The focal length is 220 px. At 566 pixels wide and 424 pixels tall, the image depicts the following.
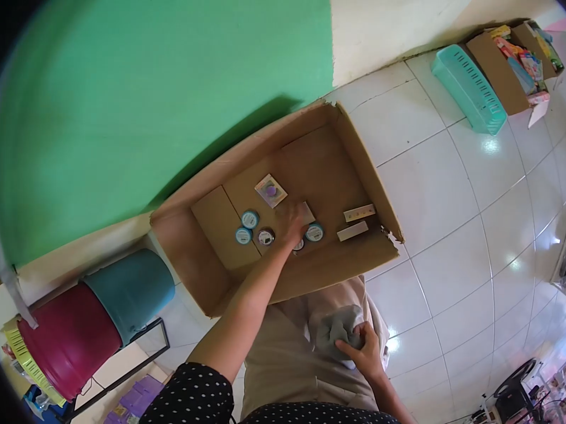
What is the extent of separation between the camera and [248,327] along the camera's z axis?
253 mm

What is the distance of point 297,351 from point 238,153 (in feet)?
1.53

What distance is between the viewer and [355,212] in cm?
53.3

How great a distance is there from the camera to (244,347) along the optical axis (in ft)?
0.74

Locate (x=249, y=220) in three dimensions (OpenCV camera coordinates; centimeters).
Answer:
(-10.3, 2.6, 65.6)

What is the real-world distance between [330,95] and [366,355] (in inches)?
24.66

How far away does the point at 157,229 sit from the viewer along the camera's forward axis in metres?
0.55

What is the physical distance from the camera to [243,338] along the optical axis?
0.23 meters

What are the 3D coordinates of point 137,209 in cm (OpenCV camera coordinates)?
(-40.2, -1.2, 50.4)

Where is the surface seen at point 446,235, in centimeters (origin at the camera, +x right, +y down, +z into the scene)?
(51.6, 7.1, 54.3)

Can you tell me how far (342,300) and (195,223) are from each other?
50.7 centimetres

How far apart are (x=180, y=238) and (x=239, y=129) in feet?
1.11

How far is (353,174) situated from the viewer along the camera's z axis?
22.56 inches

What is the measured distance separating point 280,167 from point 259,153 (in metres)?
0.10

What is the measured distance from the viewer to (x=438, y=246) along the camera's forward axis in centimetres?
56.0

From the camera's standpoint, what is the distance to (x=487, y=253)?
0.51 meters

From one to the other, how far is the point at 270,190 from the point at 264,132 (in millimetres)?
214

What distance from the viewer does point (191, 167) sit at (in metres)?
0.51
